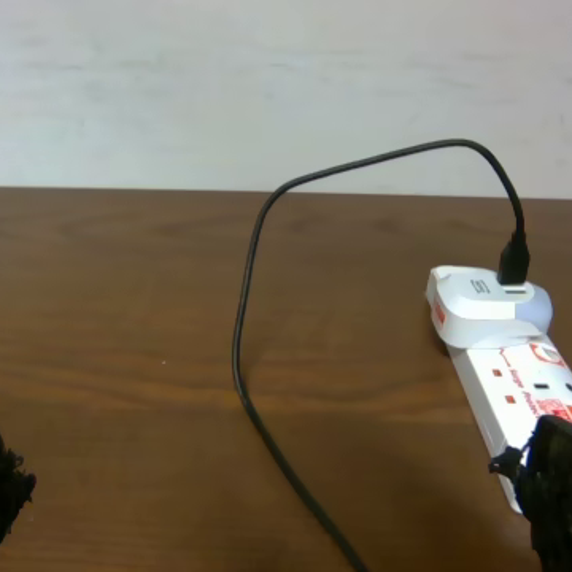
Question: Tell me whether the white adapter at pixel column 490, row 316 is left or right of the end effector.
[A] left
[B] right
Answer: B

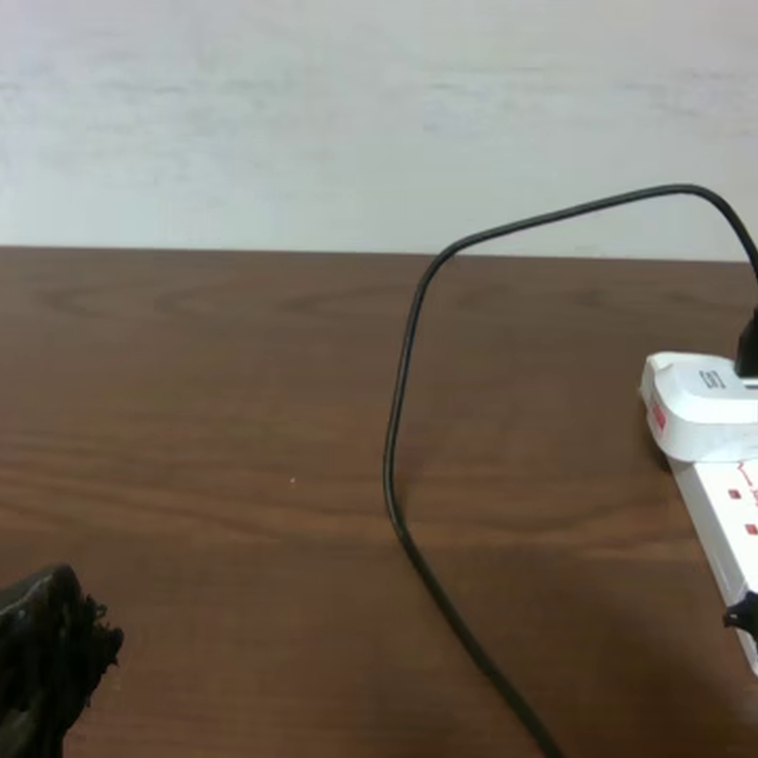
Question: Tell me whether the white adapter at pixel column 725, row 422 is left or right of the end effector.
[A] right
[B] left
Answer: A

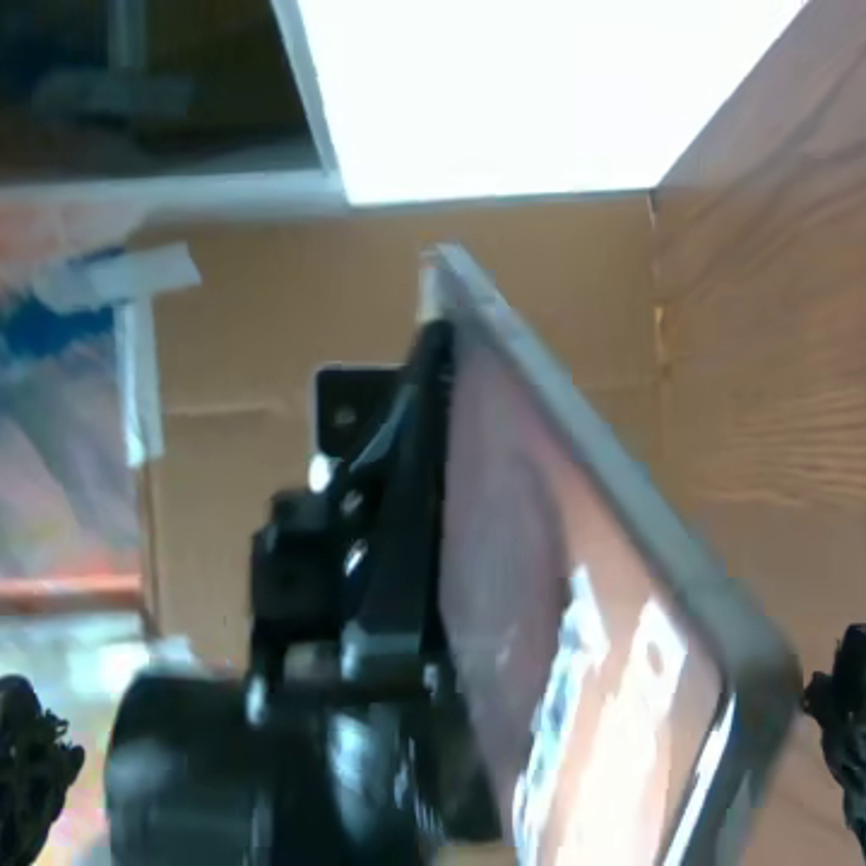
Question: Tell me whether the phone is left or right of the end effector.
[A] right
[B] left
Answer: A

